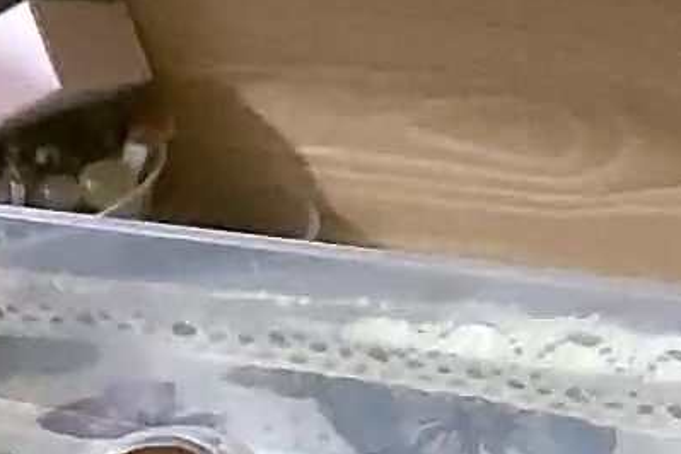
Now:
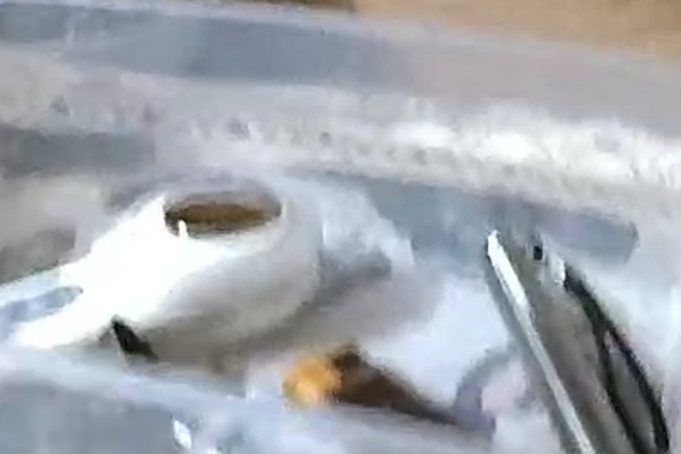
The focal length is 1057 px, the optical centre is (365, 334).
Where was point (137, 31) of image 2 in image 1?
[70, 236]
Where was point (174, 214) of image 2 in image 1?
out of view
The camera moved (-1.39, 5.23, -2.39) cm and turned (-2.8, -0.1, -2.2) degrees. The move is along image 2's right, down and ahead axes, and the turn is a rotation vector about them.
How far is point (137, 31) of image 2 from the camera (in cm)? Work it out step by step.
Same point in image 1: (70, 236)
Lens distortion: too large to triangulate
Depth: about 31.9 cm
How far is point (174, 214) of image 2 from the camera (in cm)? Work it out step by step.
Same point in image 1: out of view, so can't triangulate
Depth: about 27.7 cm
